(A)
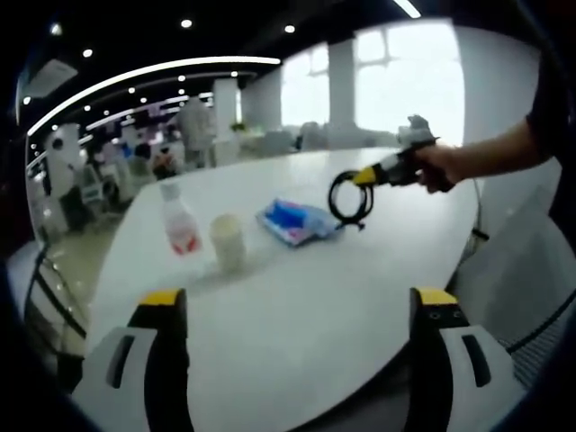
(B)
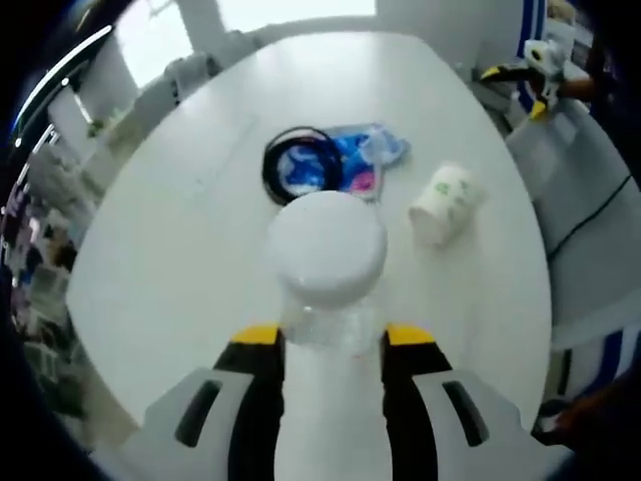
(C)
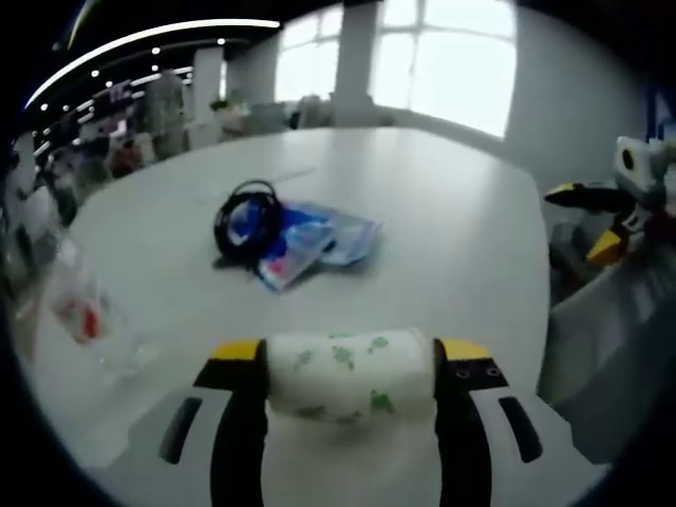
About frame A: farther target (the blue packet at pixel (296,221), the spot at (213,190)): the spot at (213,190)
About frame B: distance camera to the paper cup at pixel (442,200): 8 in
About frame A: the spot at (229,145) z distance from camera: 118 in
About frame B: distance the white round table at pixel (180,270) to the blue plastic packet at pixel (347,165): 11 in
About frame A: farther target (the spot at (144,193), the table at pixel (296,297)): the spot at (144,193)
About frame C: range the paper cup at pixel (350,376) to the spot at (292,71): 176 in
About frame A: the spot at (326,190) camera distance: 27 in
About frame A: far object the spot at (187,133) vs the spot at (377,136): the spot at (377,136)
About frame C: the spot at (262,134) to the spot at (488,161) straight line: 56 in
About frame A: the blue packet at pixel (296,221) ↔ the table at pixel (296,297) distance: 8 in
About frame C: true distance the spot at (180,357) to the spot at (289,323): 5 in
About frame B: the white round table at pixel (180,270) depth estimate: 10 in
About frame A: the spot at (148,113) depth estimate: 80 in
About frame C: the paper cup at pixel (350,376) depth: 3 in
